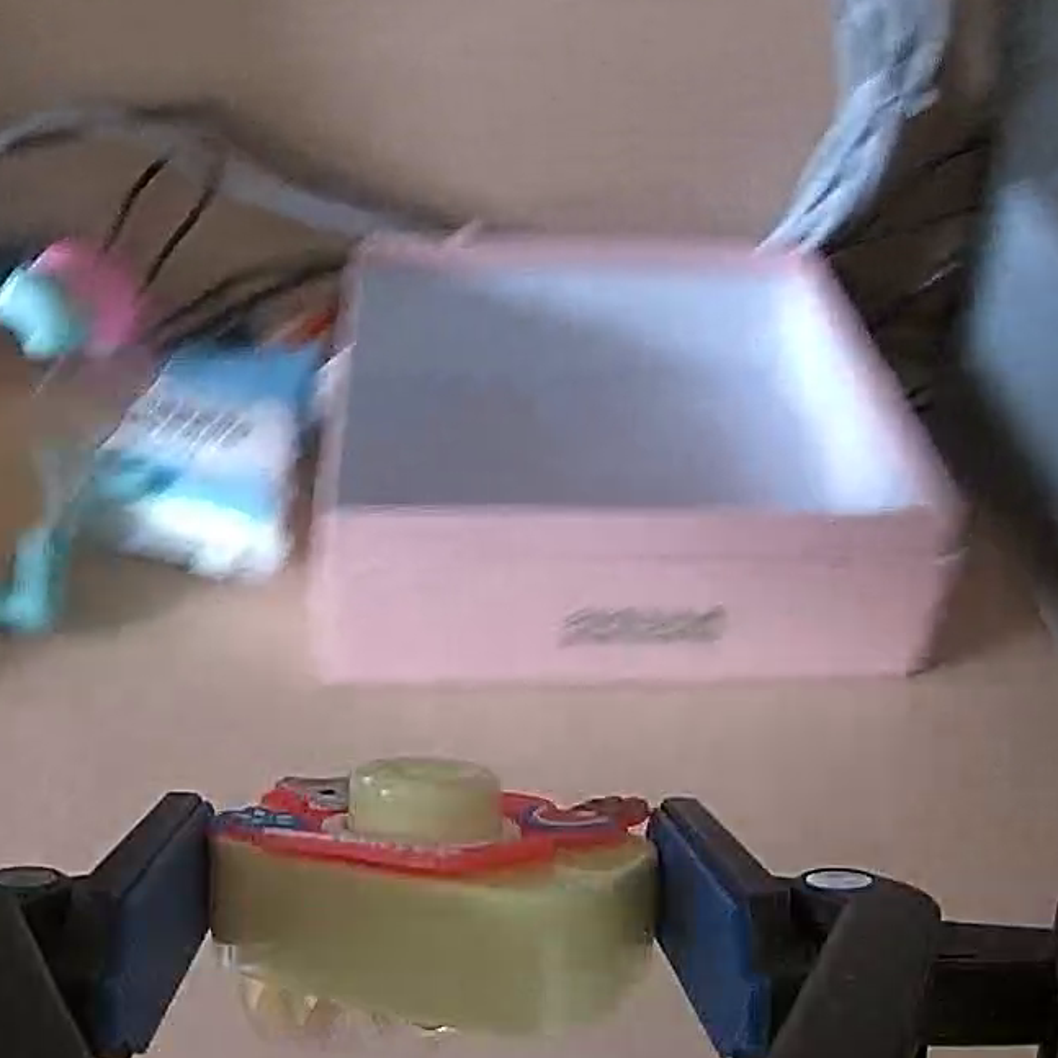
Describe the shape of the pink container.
It is a rectangular box with straight sides and an open top.
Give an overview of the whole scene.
A gripper with dark jaws holds a yellowish object with a red top above a light brown surface. An open pink box with a pale interior sits ahead of it, with a blue and white packet and other colourful items to the left. Cables and a bundle of grey material lie towards the back, and the image is somewhat blurred.
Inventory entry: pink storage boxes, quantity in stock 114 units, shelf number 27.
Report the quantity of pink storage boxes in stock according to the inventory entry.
114 units
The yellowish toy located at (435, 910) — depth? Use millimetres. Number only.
117
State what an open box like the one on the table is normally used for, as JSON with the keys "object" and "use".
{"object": "open box", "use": "storing or holding items"}
